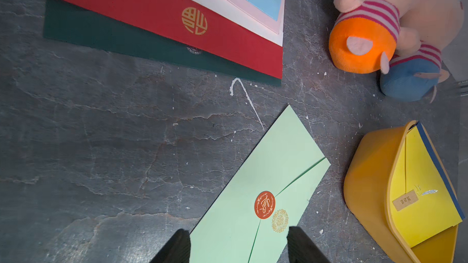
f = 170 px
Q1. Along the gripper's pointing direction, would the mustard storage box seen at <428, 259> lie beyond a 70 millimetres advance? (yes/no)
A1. Yes

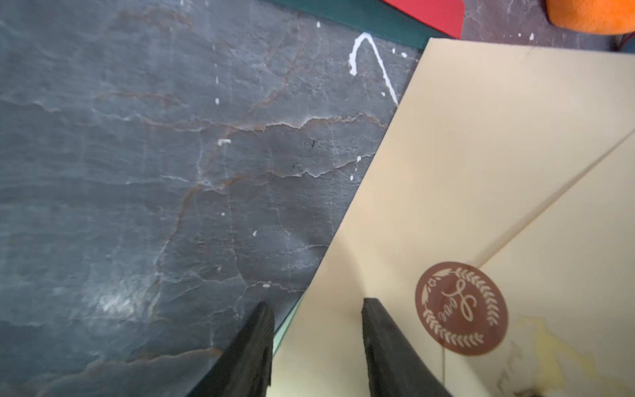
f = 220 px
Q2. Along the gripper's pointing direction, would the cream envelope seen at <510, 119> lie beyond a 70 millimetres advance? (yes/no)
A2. No

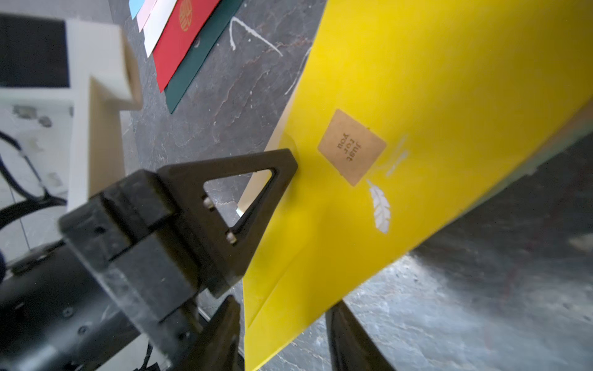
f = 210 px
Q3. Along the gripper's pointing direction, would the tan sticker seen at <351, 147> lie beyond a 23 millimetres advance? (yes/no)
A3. Yes

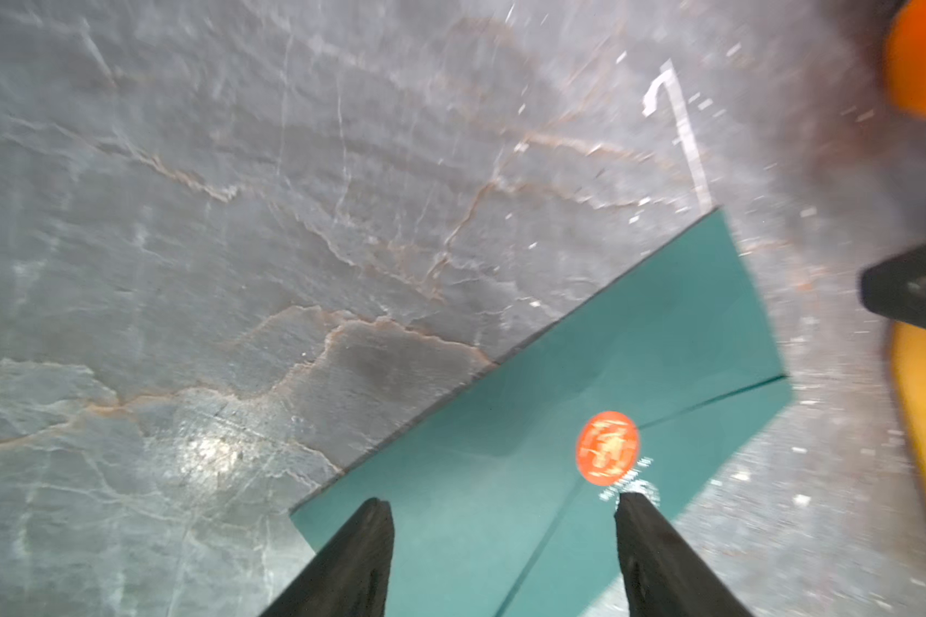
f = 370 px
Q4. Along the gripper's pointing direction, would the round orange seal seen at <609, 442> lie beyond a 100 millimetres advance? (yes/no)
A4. No

